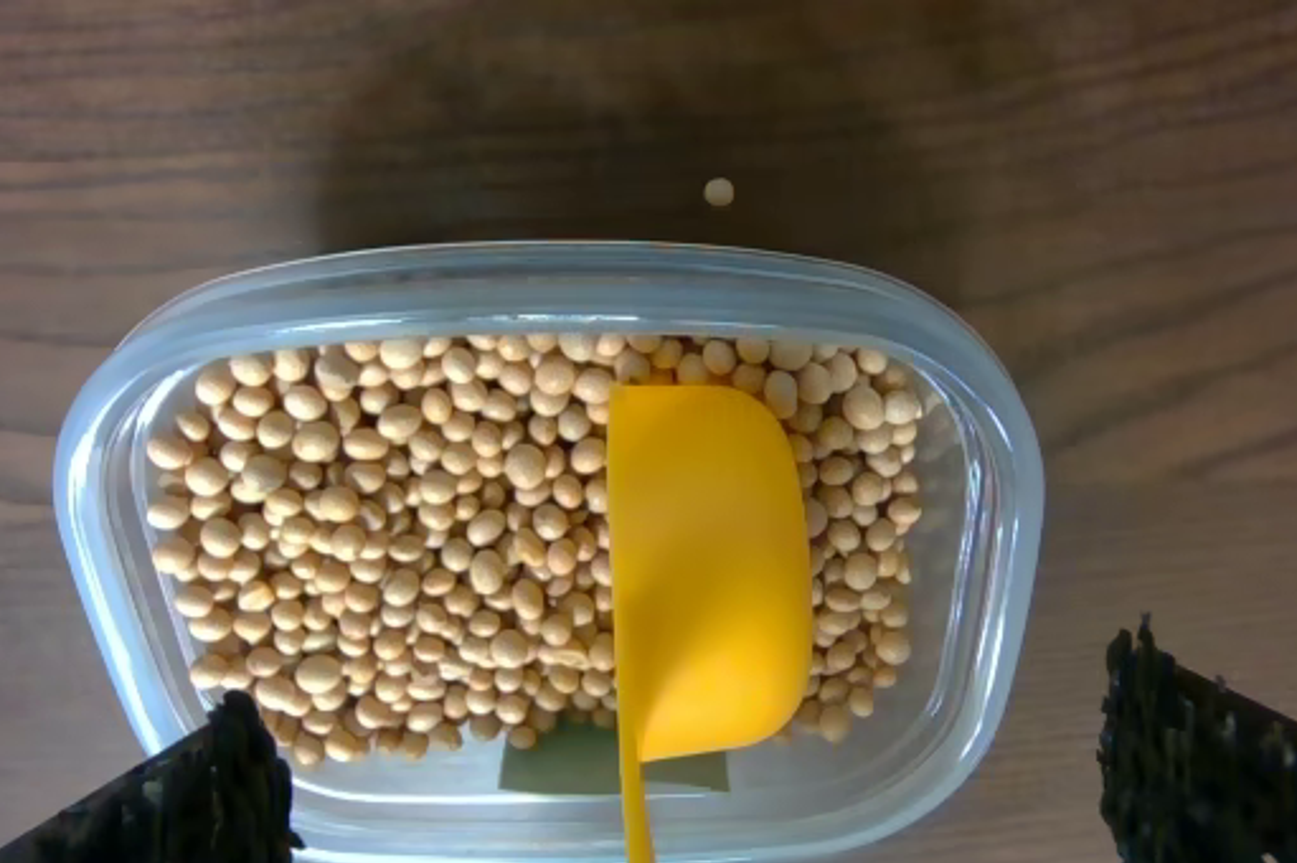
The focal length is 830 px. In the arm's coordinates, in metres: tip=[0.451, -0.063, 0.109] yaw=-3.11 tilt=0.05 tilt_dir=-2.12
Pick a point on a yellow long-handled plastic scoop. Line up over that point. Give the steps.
Yellow long-handled plastic scoop: pixel (709, 559)
Where the gripper would land: (656, 581)
Gap right in the picture: about 0.008 m
Gap up in the picture: about 0.002 m
Picture right, in the arm's axes = (cos(yaw), sin(yaw)) = (cos(-3.11), sin(-3.11)) = (-1.000, -0.032)
Picture up, in the arm's axes = (-sin(yaw), cos(yaw)) = (0.032, -1.000)
Move = gap right * picture right + gap up * picture up = 0.008 * (-1.000, -0.032) + 0.002 * (0.032, -1.000) = (-0.008, -0.002) m
New position = tip + move = (0.451, -0.063) + (-0.008, -0.002) = (0.443, -0.065) m
Distance to move = sqrt((-0.008)^2 + (-0.002)^2) = 0.008 m
Lined up to begin with (within 0.02 m)? 0.008 < 0.02, so yes
